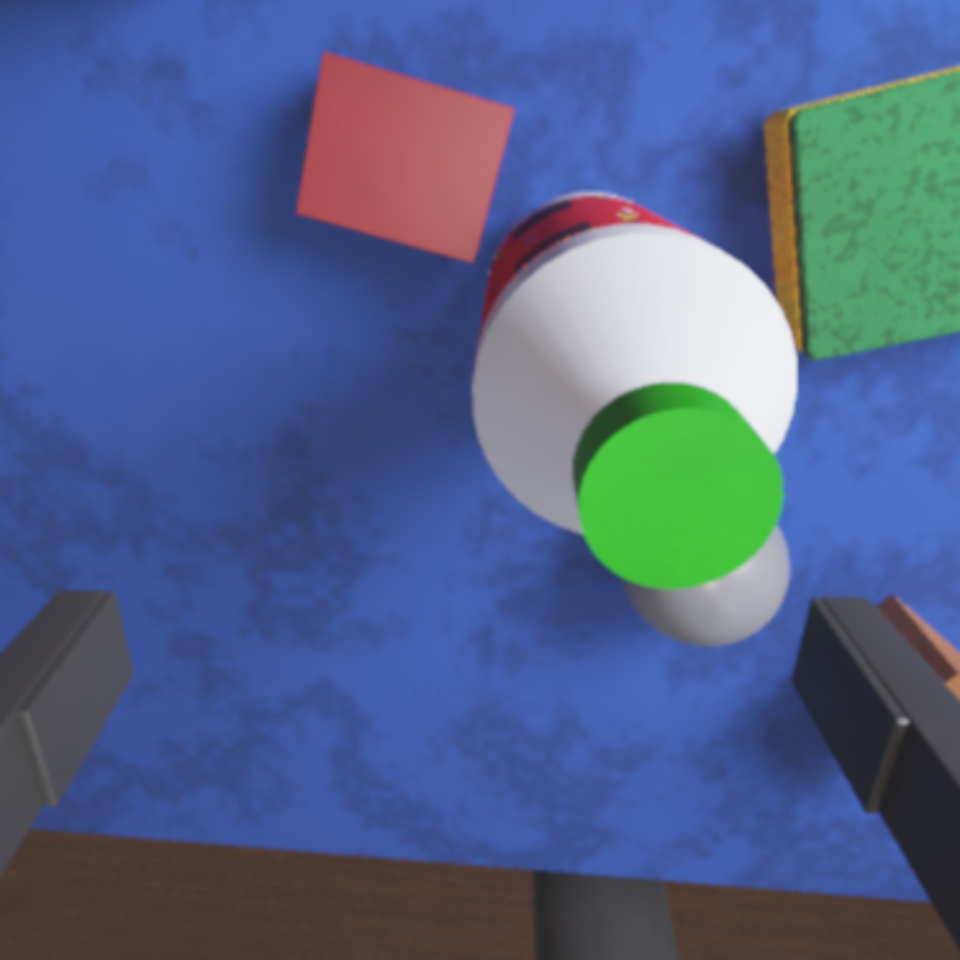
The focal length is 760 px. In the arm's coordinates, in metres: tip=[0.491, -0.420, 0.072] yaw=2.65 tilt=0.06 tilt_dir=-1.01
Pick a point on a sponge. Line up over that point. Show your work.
Sponge: pixel (951, 198)
Going straight down, the gripper lands at: (482, 418)
Error right in the picture ≈ 0.129 m
Error up in the picture ≈ 0.045 m
Picture right, in the arm's axes = (cos(yaw), sin(yaw)) = (cos(2.65), sin(2.65)) = (-0.882, 0.472)
Picture up, in the arm's axes = (-sin(yaw), cos(yaw)) = (-0.472, -0.882)
Move = error right * picture right + error up * picture up = 0.129 * (-0.882, 0.472) + 0.045 * (-0.472, -0.882) = (-0.135, 0.021) m
Target = tip + move = (0.491, -0.420) + (-0.135, 0.021) = (0.356, -0.399) m
Distance to move = sqrt((-0.135)^2 + 0.021^2) = 0.137 m
Lined up before moving (within 0.02 m)? 0.137 >= 0.02, so no
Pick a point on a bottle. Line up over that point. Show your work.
Bottle: pixel (612, 337)
Going straight down, the gripper lands at: (482, 418)
Error right in the picture ≈ 0.023 m
Error up in the picture ≈ 0.028 m
Picture right, in the arm's axes = (cos(yaw), sin(yaw)) = (cos(2.65), sin(2.65)) = (-0.882, 0.472)
Picture up, in the arm's axes = (-sin(yaw), cos(yaw)) = (-0.472, -0.882)
Move = error right * picture right + error up * picture up = 0.023 * (-0.882, 0.472) + 0.028 * (-0.472, -0.882) = (-0.034, -0.014) m
Target = tip + move = (0.491, -0.420) + (-0.034, -0.014) = (0.457, -0.434) m
Distance to move = sqrt((-0.034)^2 + (-0.014)^2) = 0.037 m
Lined up before moving (within 0.02 m)? 0.037 >= 0.02, so no
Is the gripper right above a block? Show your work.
Block: pixel (401, 157)
Going straight down, the gripper lands at: (482, 418)
Error right in the picture ≈ -0.027 m
Error up in the picture ≈ 0.054 m
Picture right, in the arm's axes = (cos(yaw), sin(yaw)) = (cos(2.65), sin(2.65)) = (-0.882, 0.472)
Picture up, in the arm's axes = (-sin(yaw), cos(yaw)) = (-0.472, -0.882)
Move = error right * picture right + error up * picture up = -0.027 * (-0.882, 0.472) + 0.054 * (-0.472, -0.882) = (-0.002, -0.060) m
Target = tip + move = (0.491, -0.420) + (-0.002, -0.060) = (0.489, -0.480) m
Distance to move = sqrt((-0.002)^2 + (-0.060)^2) = 0.060 m
Lined up (within 0.02 m)? 0.060 >= 0.02, so no
